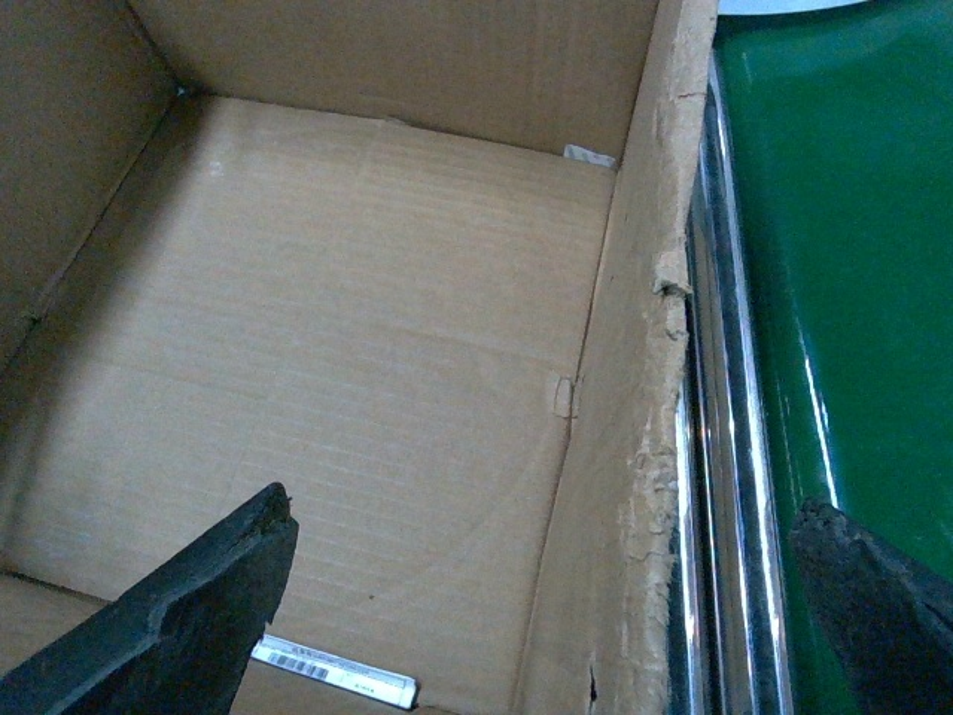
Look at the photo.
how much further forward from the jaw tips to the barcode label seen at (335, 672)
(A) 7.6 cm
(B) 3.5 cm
(A)
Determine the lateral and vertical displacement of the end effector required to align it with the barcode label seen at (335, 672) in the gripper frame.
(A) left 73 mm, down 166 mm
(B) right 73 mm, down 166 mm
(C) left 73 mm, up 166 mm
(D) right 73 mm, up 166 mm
(A)
